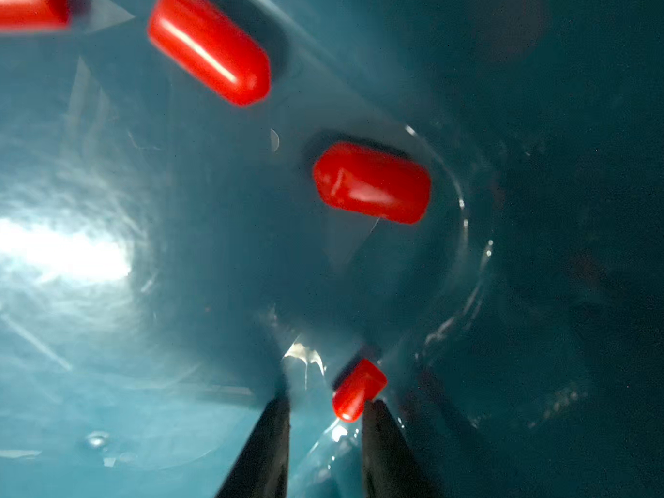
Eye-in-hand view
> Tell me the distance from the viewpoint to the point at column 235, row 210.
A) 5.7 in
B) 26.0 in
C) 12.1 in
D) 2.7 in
D
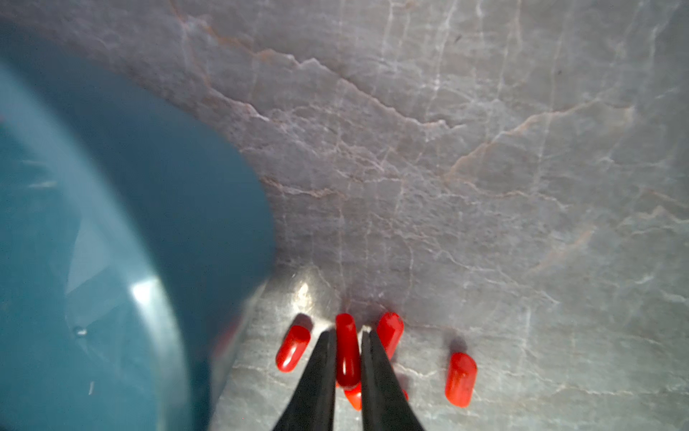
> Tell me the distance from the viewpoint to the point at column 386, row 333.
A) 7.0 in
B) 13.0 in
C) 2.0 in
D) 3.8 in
D
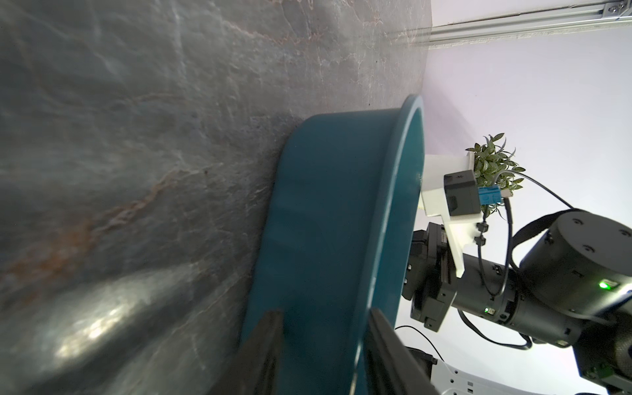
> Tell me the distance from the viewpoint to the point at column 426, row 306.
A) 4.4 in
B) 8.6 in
B
